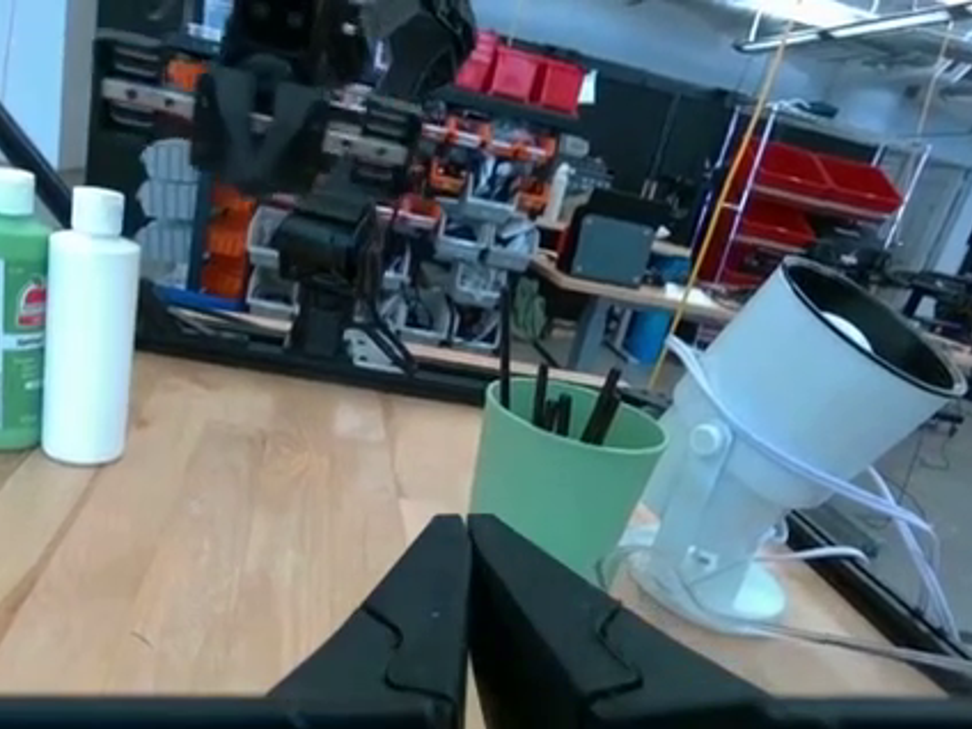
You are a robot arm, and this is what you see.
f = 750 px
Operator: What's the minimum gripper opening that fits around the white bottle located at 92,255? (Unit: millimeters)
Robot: roughly 47 mm
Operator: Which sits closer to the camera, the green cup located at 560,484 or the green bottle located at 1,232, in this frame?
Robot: The green cup, by the look of it.
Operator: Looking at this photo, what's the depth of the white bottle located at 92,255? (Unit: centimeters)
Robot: It's 41.0 cm away.
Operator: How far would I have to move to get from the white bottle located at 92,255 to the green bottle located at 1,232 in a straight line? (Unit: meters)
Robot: Best guess: 0.046 m.
